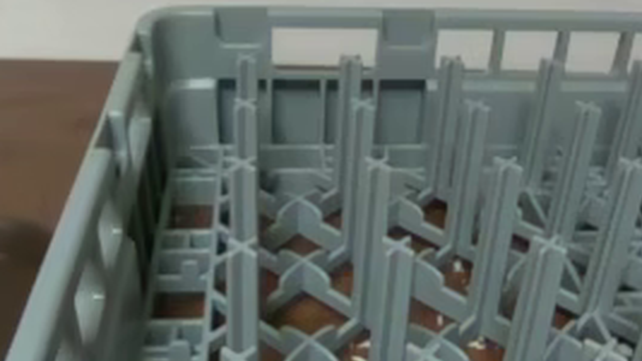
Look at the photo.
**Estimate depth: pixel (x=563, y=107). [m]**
0.431m

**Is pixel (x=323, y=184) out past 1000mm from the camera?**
no

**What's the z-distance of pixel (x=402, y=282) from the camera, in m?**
0.275m

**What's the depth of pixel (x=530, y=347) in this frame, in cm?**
29.4cm

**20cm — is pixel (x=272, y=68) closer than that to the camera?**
no

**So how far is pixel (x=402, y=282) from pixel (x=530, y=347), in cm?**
6.0cm

